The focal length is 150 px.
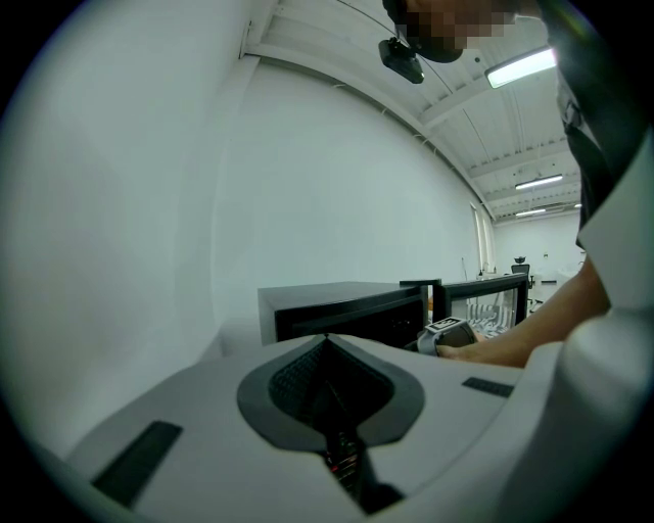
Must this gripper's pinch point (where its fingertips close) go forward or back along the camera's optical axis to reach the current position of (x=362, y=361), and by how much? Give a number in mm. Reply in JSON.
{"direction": "back", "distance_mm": 38}

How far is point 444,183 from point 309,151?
2.026 metres

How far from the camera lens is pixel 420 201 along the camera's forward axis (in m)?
1.325

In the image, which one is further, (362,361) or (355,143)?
(355,143)

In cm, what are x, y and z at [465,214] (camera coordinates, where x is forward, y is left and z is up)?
(206.6, -235.8, 80.9)

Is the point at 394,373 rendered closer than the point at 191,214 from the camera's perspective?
Yes

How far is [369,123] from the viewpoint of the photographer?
110.8 cm

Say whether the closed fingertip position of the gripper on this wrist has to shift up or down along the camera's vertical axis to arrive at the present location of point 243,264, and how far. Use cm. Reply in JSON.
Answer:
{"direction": "up", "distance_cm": 4.1}

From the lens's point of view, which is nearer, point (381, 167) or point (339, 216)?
point (339, 216)

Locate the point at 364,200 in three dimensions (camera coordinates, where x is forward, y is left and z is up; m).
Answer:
(0.958, -0.240, 0.396)

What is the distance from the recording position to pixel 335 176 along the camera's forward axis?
86.9cm

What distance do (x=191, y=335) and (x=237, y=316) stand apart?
8.25 inches

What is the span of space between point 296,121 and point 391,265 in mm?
1154

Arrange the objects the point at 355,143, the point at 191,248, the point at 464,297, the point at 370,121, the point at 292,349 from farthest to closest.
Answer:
the point at 370,121 → the point at 355,143 → the point at 191,248 → the point at 464,297 → the point at 292,349

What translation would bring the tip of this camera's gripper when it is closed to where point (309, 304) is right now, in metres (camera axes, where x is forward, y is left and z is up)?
(0.106, 0.035, -0.010)

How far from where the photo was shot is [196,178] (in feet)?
1.659

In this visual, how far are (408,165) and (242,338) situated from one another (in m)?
1.889

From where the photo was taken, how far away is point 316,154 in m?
0.817

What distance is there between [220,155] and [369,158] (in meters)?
0.997

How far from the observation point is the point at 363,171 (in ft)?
3.232

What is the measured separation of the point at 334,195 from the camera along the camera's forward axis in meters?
0.851

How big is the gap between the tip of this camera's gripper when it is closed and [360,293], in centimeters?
20.3

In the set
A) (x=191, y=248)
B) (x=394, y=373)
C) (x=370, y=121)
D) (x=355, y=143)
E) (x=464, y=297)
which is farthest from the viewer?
(x=370, y=121)

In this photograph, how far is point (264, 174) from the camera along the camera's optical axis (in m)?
0.667

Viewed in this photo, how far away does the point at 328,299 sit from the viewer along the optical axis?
9.81 inches

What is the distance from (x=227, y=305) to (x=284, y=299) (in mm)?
468

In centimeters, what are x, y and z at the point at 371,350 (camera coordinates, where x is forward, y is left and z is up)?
(8.3, -2.6, -5.4)
